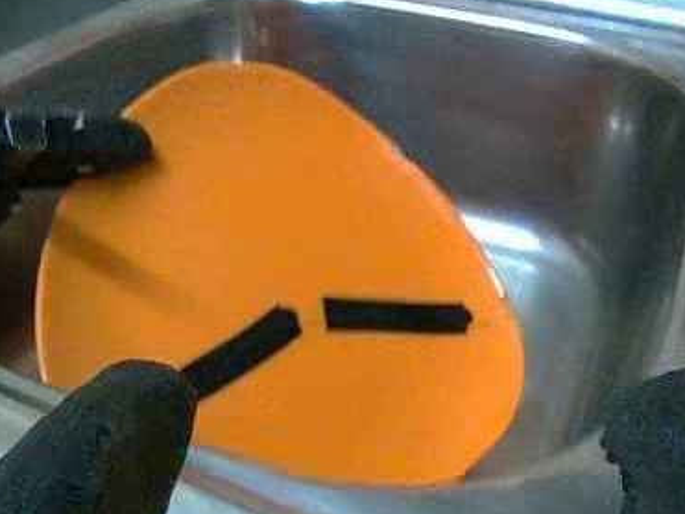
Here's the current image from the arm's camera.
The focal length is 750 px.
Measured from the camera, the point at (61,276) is 12 inches away.
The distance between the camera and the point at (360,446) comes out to 13 inches.
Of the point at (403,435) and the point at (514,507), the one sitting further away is the point at (403,435).
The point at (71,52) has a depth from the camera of 17 inches.
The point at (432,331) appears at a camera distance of 15 inches.
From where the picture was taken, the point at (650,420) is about 4 inches away.
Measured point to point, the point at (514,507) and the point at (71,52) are 15 inches apart.
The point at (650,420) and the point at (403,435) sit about 10 inches from each other.
